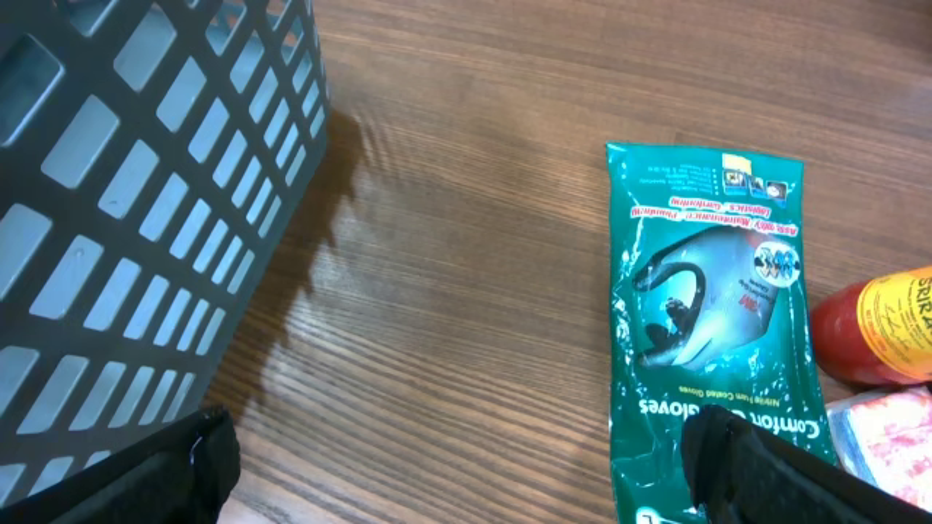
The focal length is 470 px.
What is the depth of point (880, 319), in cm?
25.8
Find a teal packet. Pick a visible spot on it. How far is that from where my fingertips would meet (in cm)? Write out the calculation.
Where the fingertips would meet: at (462, 431), depth ≈ 9.5 cm
Teal packet: at (709, 318), depth ≈ 29.7 cm
Forward = object depth - fingertip depth = 29.7 - 9.5 = 20.2 cm
Right of the fingertips ≈ 15.4 cm
Down from the fingertips ≈ 0.0 cm
Distance = sqrt(forward^2 + right^2 + down^2) = sqrt(20.2^2 + 15.4^2 + 0.0^2) = 25.4 cm
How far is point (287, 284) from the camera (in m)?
0.32
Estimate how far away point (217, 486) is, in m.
0.09
